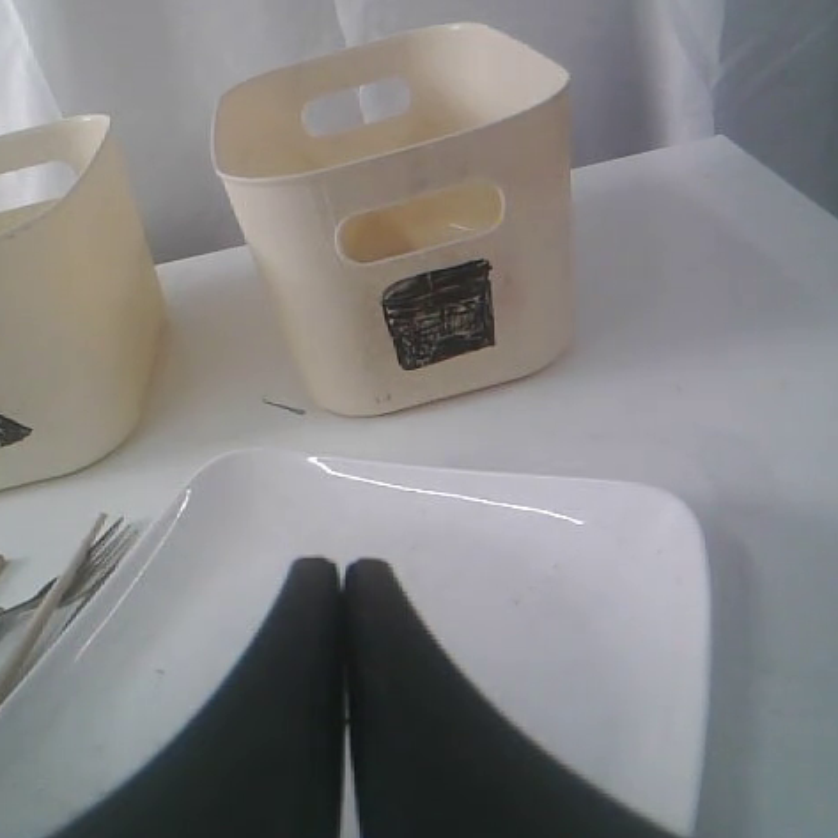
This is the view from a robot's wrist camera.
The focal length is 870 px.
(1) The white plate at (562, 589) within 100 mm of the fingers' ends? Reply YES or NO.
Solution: NO.
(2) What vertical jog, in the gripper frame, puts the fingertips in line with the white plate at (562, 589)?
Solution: 97 mm down.
